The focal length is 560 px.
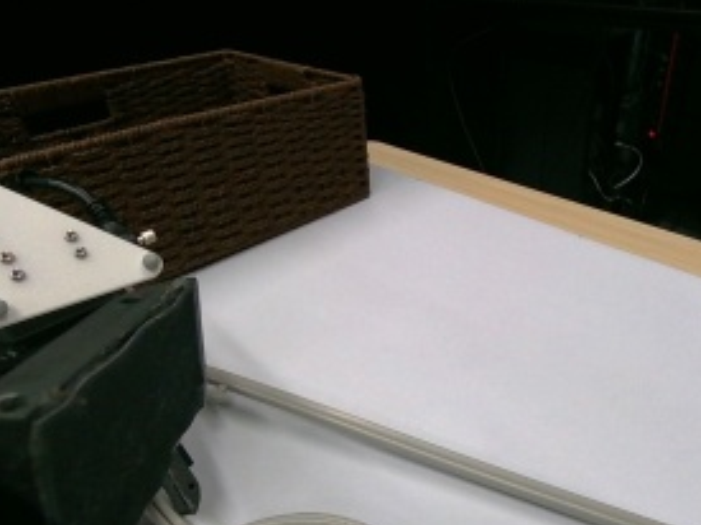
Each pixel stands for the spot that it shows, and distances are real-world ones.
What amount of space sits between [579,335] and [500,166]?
4.737 ft

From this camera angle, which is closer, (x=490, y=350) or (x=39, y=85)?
(x=490, y=350)

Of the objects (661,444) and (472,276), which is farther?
(472,276)

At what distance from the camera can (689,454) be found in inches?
10.48

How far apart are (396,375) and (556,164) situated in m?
1.394

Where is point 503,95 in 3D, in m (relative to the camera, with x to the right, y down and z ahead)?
(0.456, -0.498, 1.602)

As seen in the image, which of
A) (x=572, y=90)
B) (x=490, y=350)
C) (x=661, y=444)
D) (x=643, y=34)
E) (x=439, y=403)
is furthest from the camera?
(x=643, y=34)

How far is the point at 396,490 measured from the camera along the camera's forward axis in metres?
0.275

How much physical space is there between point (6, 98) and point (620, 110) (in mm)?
1613

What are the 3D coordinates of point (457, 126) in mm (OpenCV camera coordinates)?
(313, -397, 1583)

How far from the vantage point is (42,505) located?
0.063 meters

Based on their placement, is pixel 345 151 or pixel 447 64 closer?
pixel 345 151

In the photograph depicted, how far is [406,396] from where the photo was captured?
329 millimetres

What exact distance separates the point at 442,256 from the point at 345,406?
0.588 ft

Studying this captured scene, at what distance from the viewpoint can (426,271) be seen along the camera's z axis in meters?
0.444

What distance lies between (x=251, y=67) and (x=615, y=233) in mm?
444

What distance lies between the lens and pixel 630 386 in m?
0.311

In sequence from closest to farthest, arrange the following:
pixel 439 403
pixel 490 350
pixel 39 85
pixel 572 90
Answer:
pixel 439 403 < pixel 490 350 < pixel 39 85 < pixel 572 90

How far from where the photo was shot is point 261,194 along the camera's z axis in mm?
491

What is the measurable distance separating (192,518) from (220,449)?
4.1 centimetres

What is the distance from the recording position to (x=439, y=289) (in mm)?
421

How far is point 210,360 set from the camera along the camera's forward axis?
0.380m

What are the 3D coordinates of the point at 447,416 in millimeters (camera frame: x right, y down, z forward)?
(56, 88, 312)
